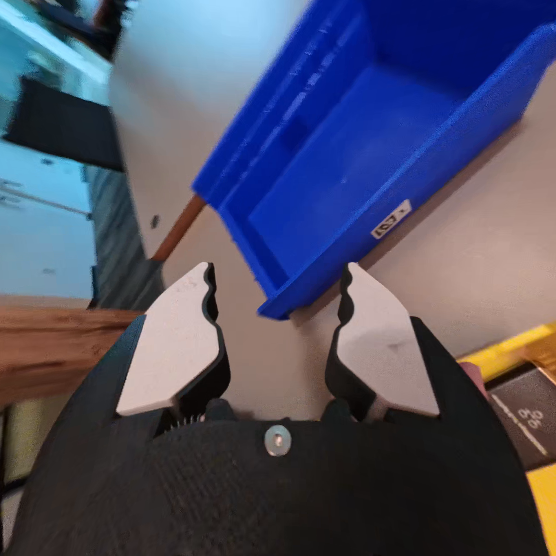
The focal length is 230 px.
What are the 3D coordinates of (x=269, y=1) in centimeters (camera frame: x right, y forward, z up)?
(-1.5, 40.7, 48.2)

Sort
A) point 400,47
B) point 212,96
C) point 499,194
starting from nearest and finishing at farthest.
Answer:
point 499,194
point 400,47
point 212,96

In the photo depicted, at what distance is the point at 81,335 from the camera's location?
2.071ft

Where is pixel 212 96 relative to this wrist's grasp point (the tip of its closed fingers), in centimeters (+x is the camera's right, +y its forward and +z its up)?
(-13.5, 33.3, 36.2)

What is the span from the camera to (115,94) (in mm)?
945

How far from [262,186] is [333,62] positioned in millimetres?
165

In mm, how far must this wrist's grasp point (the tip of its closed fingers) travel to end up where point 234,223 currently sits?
210

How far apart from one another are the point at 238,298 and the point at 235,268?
0.052 m

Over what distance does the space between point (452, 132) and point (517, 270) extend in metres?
0.125

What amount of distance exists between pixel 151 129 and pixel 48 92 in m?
0.597

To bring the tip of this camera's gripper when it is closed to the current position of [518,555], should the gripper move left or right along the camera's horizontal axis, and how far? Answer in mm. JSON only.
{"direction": "right", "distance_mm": 40}

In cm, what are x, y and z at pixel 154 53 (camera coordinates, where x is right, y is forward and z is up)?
(-38.9, 73.5, 70.7)

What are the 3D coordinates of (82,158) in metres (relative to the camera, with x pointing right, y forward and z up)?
(-0.638, 0.763, 0.392)

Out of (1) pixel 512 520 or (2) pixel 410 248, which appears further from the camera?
(2) pixel 410 248

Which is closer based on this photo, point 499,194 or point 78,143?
point 499,194

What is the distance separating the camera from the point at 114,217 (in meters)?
2.945

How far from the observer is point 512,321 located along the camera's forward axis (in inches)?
7.28

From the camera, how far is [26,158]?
3515 millimetres

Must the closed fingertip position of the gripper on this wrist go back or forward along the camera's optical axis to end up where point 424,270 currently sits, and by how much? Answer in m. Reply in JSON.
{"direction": "forward", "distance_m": 0.081}

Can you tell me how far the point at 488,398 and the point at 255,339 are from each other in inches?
9.87

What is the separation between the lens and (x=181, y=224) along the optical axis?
0.491m

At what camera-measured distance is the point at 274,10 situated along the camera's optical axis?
0.394m

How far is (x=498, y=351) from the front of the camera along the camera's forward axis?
119mm

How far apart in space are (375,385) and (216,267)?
380 mm

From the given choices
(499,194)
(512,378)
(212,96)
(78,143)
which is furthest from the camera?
(78,143)

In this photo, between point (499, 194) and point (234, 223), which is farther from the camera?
point (234, 223)

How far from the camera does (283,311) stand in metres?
0.245
